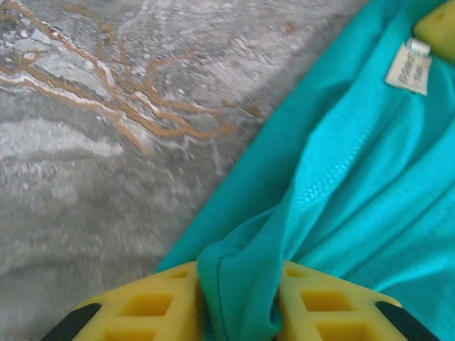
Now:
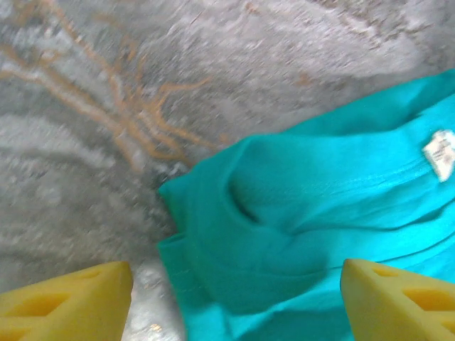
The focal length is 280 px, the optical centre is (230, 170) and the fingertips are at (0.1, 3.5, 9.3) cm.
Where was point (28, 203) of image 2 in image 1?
[46, 206]
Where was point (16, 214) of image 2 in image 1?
[37, 220]
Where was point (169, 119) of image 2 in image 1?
[166, 94]
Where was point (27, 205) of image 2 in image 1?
[46, 209]
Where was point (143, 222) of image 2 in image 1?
[168, 203]
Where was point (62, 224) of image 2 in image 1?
[86, 221]
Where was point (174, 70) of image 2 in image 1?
[158, 44]
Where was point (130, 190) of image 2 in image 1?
[145, 173]
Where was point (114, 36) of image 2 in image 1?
[89, 24]
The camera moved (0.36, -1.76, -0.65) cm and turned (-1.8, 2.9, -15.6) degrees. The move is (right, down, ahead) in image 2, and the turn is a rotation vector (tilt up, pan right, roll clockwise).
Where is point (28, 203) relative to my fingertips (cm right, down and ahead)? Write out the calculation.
Same point in image 1: (46, 206)
Lens distortion: small
With the camera's turn undone = (46, 206) rotated by (1.8, -2.9, 15.6) degrees = (23, 144)
Parallax in y = 144 - 203 = -59 px
Pixels from centre = 144 - 170 = -26 px
Depth = (focal length * move down - pixels from centre * move ahead) / parallax = (280 * (-1.76) - (-26) * (-0.65)) / (-59) = (-492.8 - 16.9) / (-59) = -509.7 / (-59) = 8.6 cm
Right of the camera ≈ -6.4 cm
Down from the camera ≈ 1.0 cm
From the fingertips = (right, down, depth) - fingertips = (-6.4, 1.0, 8.6) - (0.1, 3.5, 9.3) = (-6.5, -2.5, -0.7) cm
Between the fingers? no
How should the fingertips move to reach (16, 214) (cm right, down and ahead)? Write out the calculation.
Same point in image 1: (37, 220)
Lens distortion: small
With the camera's turn undone = (37, 220) rotated by (1.8, -2.9, 15.6) degrees = (10, 155)
Parallax in y = 155 - 214 = -59 px
Pixels from centre = 155 - 170 = -15 px
Depth = (focal length * move down - pixels from centre * move ahead) / parallax = (280 * (-1.76) - (-15) * (-0.65)) / (-59) = (-492.8 - 9.75) / (-59) = -502.55 / (-59) = 8.5 cm
Right of the camera = (x - centre x) * depth / focal length = (16 - 230) * 8.5 / 280 = -6.5 cm
Down from the camera = (y - centre y) * depth / focal length = (214 - 170) * 8.5 / 280 = 1.3 cm
From the fingertips = (right, down, depth) - fingertips = (-6.5, 1.3, 8.5) - (0.1, 3.5, 9.3) = (-6.6, -2.2, -0.8) cm
Between the fingers? no
